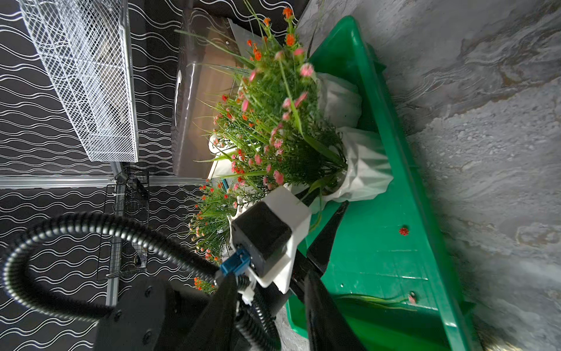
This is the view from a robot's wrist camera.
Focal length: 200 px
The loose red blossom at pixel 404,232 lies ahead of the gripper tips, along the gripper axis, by 11.5 cm.
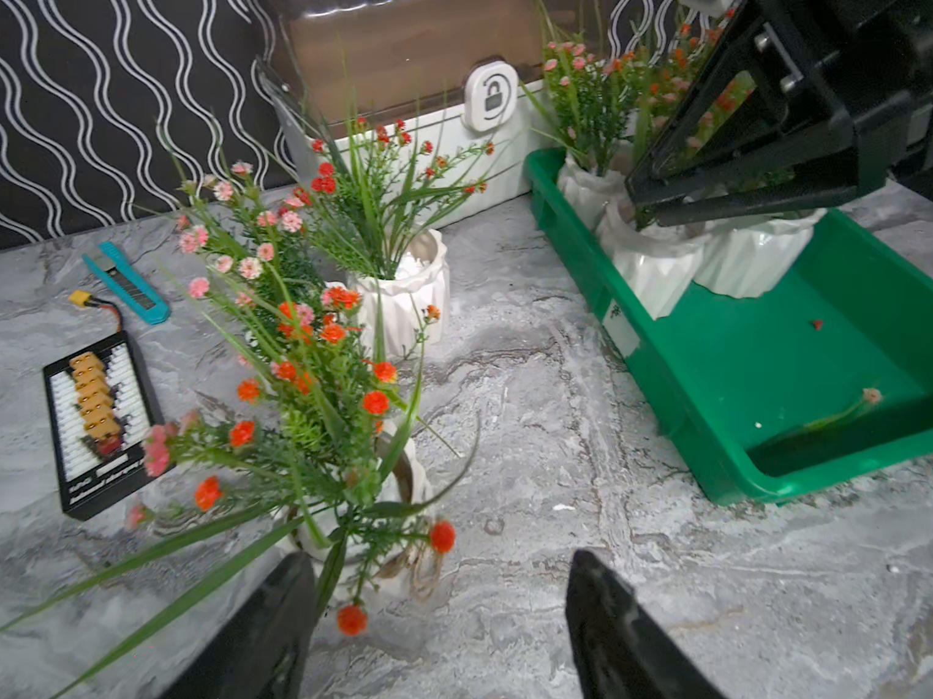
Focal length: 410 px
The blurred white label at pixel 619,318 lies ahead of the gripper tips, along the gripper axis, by 26.4 cm.
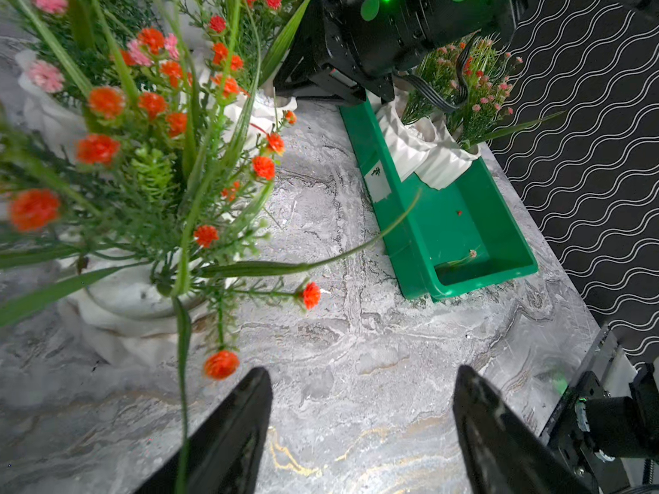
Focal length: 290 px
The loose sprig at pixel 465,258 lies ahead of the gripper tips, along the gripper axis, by 31.2 cm.
